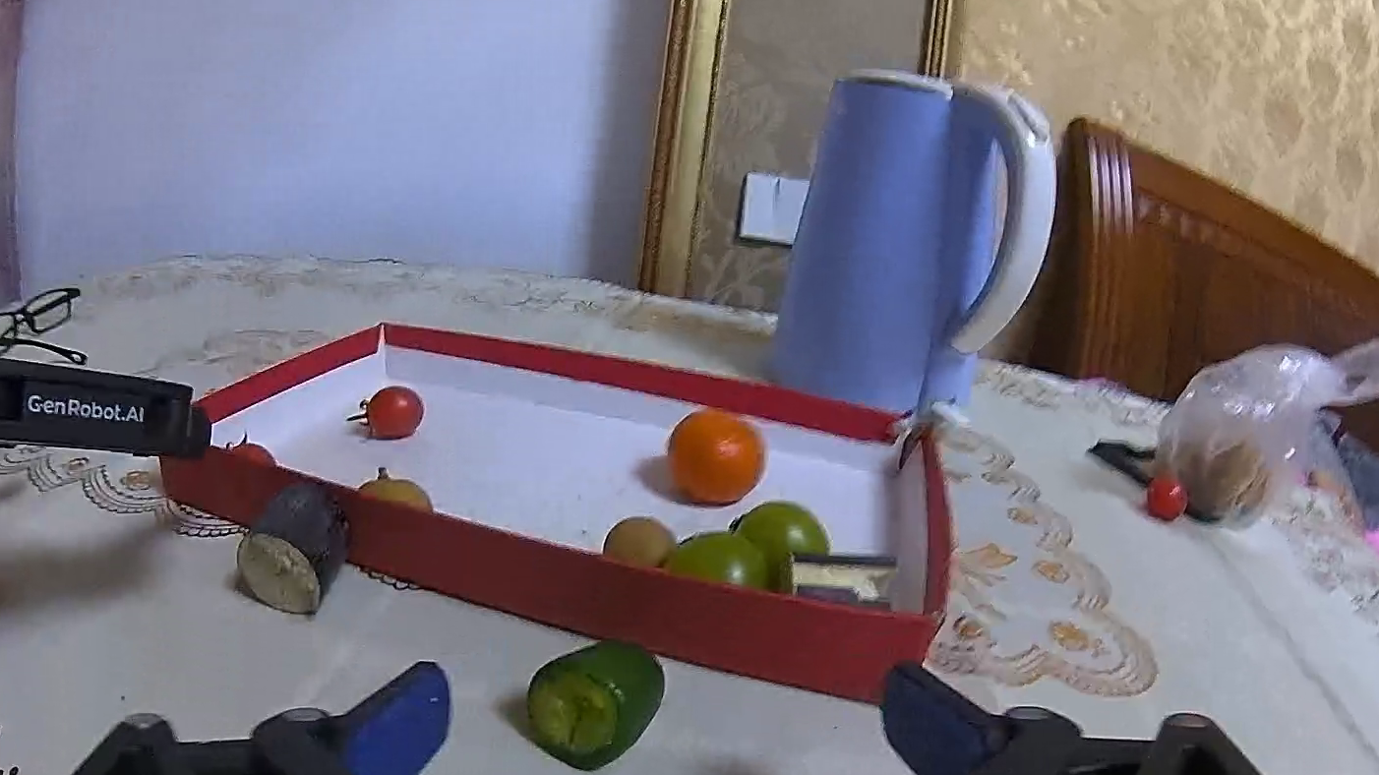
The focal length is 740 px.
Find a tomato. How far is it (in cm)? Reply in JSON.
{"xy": [393, 410], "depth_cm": 33.3}
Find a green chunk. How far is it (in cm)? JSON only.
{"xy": [595, 706], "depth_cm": 17.4}
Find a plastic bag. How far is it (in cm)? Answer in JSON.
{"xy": [1267, 421], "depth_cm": 33.4}
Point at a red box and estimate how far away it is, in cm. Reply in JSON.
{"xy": [576, 597], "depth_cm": 22.0}
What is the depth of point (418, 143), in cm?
95.3
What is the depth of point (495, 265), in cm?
103.6
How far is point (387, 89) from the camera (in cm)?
91.5
